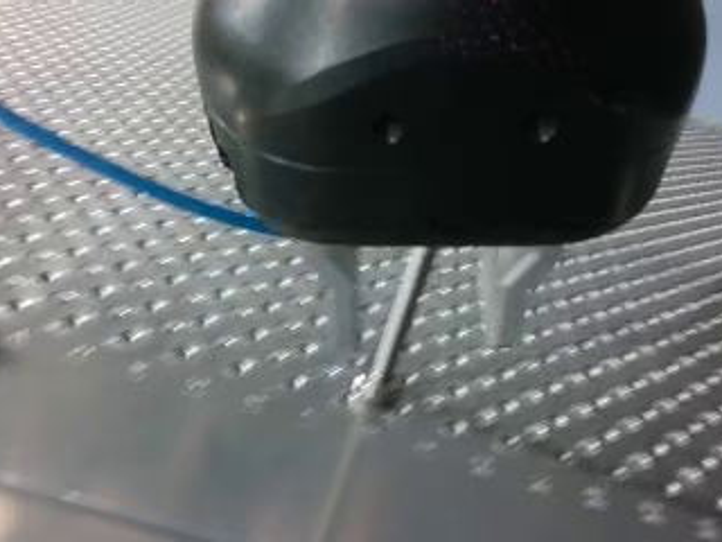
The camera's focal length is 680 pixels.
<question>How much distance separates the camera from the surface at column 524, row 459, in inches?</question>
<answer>9.3 in</answer>
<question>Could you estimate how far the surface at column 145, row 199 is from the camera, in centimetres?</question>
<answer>32.7 cm</answer>
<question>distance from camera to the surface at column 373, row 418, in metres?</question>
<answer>0.236 m</answer>
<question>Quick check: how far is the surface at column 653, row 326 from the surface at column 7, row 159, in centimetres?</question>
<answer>32.3 cm</answer>
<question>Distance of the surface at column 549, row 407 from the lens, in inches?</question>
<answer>10.4 in</answer>
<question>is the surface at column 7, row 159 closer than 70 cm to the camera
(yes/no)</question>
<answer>yes</answer>
